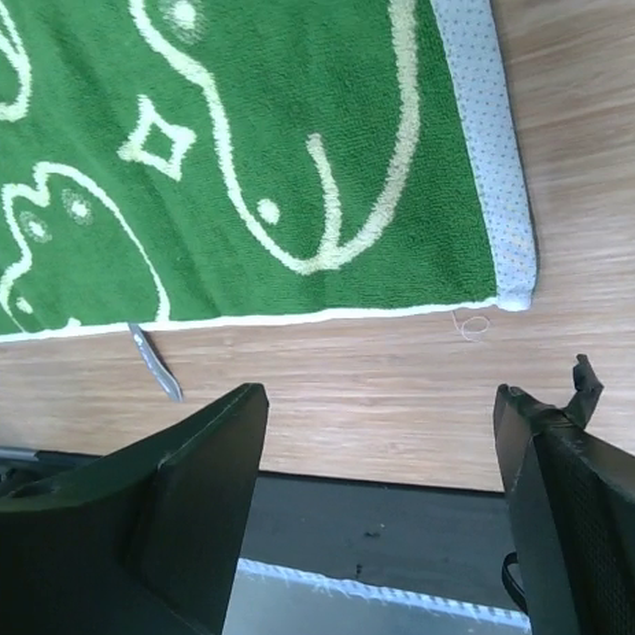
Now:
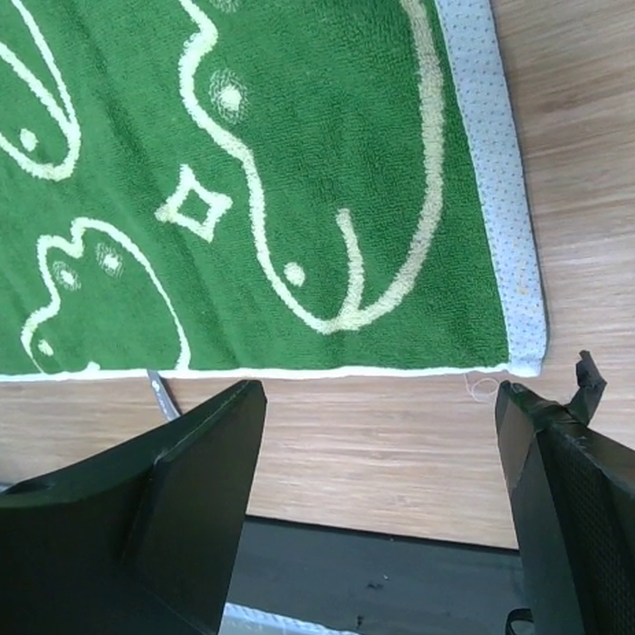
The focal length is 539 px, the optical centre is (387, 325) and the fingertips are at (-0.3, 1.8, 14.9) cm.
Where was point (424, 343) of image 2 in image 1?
[408, 279]
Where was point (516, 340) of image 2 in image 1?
[504, 271]
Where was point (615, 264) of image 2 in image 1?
[608, 181]
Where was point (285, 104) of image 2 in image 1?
[244, 18]
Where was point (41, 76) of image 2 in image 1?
out of view
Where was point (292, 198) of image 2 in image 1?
[259, 125]
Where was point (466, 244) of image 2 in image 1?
[447, 167]
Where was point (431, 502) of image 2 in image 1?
[424, 448]
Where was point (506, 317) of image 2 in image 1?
[493, 246]
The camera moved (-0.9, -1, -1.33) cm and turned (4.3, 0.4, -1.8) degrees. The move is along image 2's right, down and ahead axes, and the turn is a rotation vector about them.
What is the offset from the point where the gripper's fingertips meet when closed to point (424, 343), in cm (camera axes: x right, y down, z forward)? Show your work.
Match in image 1: (408, 279)
Lens distortion: small
Without the rotation = (408, 279) rotated by (-4.3, -0.4, 1.8) degrees = (405, 320)
Shift in y = 320 - 343 = -23 px
Pixels from centre = 320 - 325 = -5 px
Depth = (focal length * move down - pixels from centre * move ahead) / shift = (539 * (-1) - (-5) * (-1.33)) / (-23) = (-539 - 6.65) / (-23) = -545.65 / (-23) = 23.7 cm
Right of the camera = (x - centre x) * depth / focal length = (424 - 387) * 23.7 / 539 = 1.6 cm
Down from the camera = (y - centre y) * depth / focal length = (343 - 325) * 23.7 / 539 = 0.8 cm
From the fingertips = (right, down, depth) - fingertips = (1.6, 0.8, 23.7) - (-0.3, 1.8, 14.9) = (1.9, -1.0, 8.8) cm
Between the fingers? no
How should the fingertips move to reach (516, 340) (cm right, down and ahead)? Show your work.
Match in image 1: (504, 271)
Lens distortion: small
Without the rotation = (504, 271) rotated by (-4.3, -0.4, 1.8) degrees = (501, 315)
Shift in y = 315 - 340 = -25 px
Pixels from centre = 315 - 325 = -10 px
Depth = (focal length * move down - pixels from centre * move ahead) / shift = (539 * (-1) - (-10) * (-1.33)) / (-25) = (-539 - 13.3) / (-25) = -552.3 / (-25) = 22.1 cm
Right of the camera = (x - centre x) * depth / focal length = (516 - 387) * 22.1 / 539 = 5.3 cm
Down from the camera = (y - centre y) * depth / focal length = (340 - 325) * 22.1 / 539 = 0.6 cm
From the fingertips = (right, down, depth) - fingertips = (5.3, 0.6, 22.1) - (-0.3, 1.8, 14.9) = (5.6, -1.2, 7.2) cm
Between the fingers? no
